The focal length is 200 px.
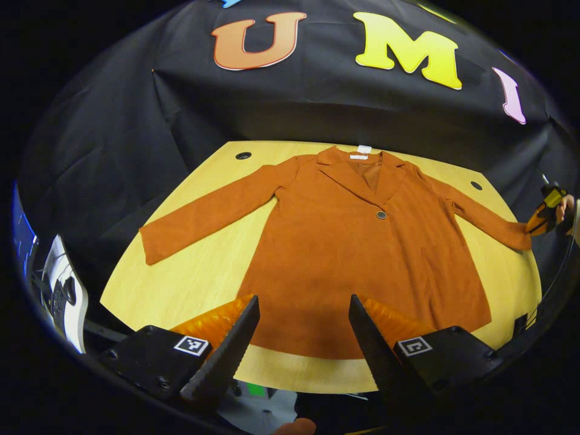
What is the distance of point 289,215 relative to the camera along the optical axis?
0.383m

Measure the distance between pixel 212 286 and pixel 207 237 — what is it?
0.119 meters

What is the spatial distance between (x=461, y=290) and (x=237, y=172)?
0.621m

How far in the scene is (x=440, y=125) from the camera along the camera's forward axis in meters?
0.407

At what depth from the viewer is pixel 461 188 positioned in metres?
0.416

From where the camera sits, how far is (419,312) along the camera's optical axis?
8.31 inches

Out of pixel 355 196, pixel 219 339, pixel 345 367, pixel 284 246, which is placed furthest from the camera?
pixel 355 196

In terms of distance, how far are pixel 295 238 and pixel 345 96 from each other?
47.3 cm

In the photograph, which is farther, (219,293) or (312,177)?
(312,177)

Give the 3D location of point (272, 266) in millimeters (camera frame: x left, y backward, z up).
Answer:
(29, -301, -89)

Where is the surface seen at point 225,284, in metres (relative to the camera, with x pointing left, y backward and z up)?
(0.106, -0.282, -0.121)

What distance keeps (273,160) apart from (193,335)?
1.839 feet

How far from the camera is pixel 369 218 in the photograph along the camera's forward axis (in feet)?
1.176

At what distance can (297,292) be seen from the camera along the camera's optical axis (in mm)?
263

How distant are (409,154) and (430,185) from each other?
216 millimetres

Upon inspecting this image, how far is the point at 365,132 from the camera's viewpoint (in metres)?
0.540

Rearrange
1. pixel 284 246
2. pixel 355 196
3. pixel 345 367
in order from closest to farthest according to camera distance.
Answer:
pixel 345 367, pixel 284 246, pixel 355 196

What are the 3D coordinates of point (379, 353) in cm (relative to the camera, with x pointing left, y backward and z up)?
(-4.4, -6.8, -8.0)

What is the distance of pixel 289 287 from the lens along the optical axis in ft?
0.885

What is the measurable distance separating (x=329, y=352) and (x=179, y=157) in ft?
2.816

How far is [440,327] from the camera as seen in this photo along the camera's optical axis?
177mm

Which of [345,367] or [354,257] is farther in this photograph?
[354,257]
